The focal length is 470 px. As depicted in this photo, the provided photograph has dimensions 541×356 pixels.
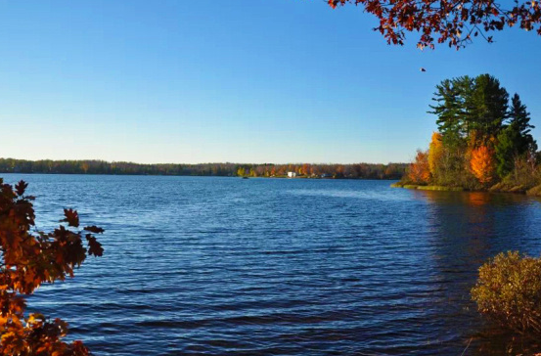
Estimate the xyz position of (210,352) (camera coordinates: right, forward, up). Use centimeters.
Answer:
(-126, 983, -368)

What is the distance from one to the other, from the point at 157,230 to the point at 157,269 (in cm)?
1331

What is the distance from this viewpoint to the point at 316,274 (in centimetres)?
1785

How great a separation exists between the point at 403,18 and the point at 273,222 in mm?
30983

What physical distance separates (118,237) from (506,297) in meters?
22.8

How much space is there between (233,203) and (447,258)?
43.3 meters

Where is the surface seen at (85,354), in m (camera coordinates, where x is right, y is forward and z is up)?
(-1.66, 4.17, -1.58)

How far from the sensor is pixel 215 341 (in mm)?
10437

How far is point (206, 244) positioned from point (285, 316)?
1344 cm

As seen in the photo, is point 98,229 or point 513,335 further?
point 513,335

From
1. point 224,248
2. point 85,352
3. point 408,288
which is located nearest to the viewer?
point 85,352

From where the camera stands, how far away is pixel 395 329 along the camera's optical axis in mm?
11452

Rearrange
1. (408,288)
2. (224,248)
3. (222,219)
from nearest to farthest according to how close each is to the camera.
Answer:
(408,288), (224,248), (222,219)

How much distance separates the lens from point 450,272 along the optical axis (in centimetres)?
1832

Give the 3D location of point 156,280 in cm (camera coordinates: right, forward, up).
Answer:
(-405, 1657, -362)

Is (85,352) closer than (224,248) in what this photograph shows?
Yes

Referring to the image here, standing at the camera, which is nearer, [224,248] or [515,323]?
[515,323]

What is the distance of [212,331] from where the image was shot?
11.2 meters

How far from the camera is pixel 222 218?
134ft

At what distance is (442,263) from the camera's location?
20.3m

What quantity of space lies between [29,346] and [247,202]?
61303 millimetres

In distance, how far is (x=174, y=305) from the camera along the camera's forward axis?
13305 mm

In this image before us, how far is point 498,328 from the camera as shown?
1129cm
